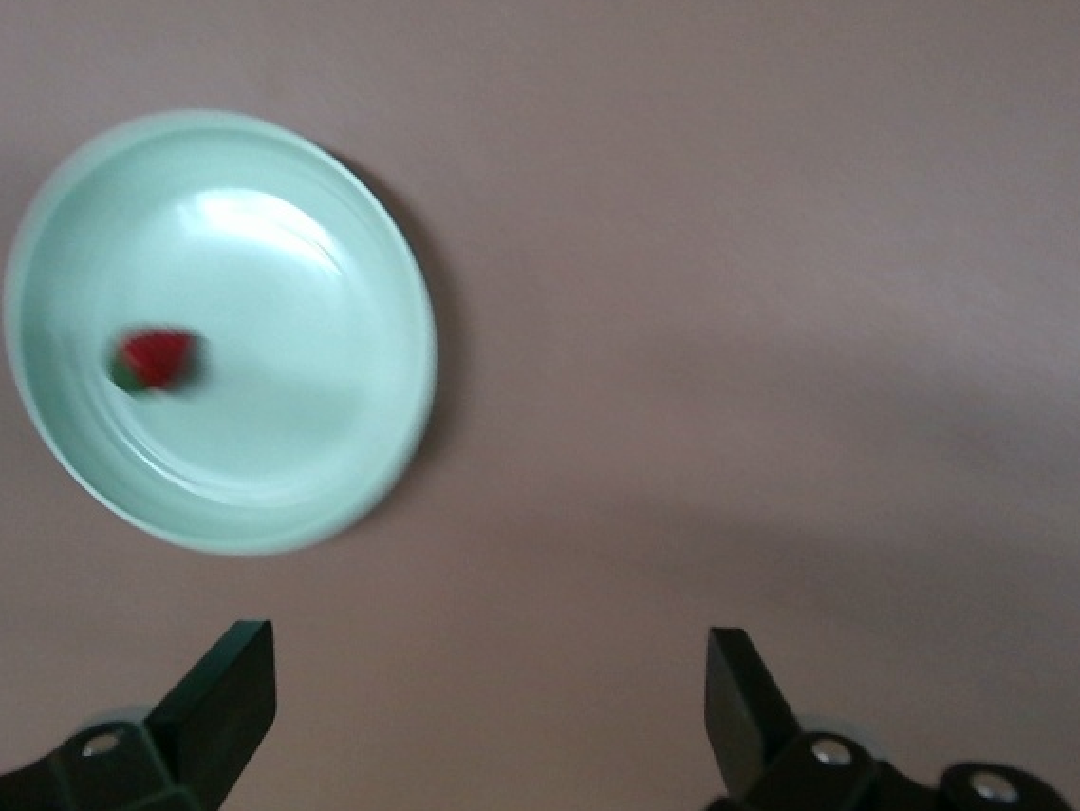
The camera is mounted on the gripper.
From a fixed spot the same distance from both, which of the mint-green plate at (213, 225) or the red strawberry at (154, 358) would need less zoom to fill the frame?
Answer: the mint-green plate
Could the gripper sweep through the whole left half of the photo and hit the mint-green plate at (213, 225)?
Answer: yes
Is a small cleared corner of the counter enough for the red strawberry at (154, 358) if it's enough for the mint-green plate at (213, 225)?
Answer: yes
